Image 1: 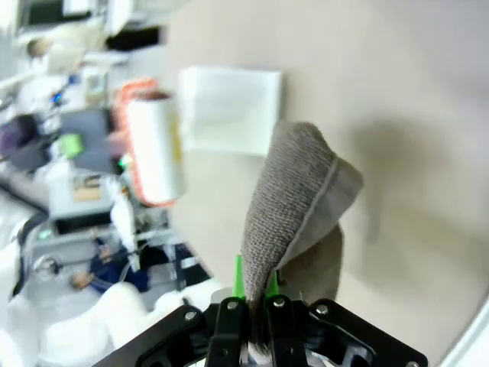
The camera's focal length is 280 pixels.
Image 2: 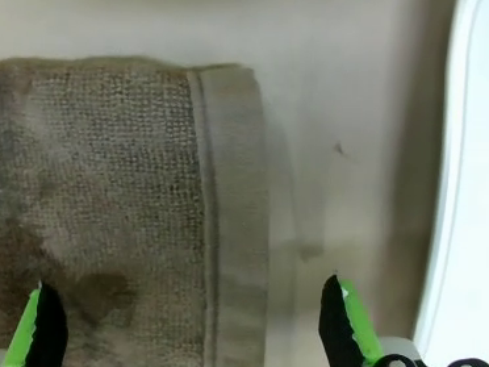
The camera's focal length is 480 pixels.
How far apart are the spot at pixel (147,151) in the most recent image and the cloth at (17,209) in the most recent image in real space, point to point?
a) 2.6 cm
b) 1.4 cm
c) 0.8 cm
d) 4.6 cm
d) 4.6 cm
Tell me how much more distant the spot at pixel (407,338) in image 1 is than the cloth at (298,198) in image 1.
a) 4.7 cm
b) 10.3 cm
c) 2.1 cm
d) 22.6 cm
b) 10.3 cm
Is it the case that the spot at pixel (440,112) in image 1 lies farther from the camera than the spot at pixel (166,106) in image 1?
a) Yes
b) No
b) No
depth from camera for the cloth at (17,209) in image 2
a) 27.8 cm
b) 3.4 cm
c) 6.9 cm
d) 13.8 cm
d) 13.8 cm
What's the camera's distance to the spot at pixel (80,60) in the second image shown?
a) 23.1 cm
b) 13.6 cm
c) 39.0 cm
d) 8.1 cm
b) 13.6 cm
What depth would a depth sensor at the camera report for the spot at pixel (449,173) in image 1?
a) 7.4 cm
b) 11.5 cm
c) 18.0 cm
c) 18.0 cm
